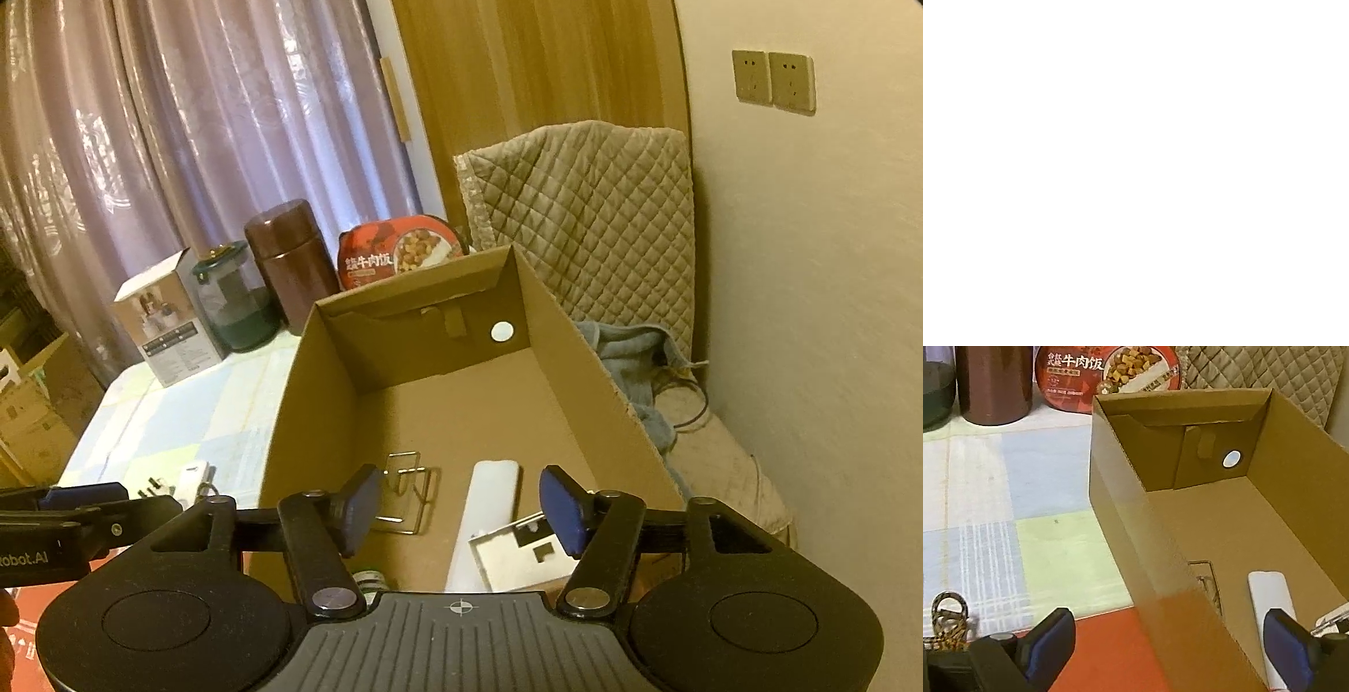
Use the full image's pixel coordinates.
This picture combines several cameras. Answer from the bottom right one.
If I'm looking through this camera, how far away is the spot at pixel (1237,595)? In mm, please. Number only.

401

Camera-to-brown canister seen at (995,350) range? In mm, please. Number only.

511

Estimate, in the real 3D scene, the distance from the open cardboard box seen at (1160,572) to the spot at pixel (1224,645). In mm, please. Number only.

88

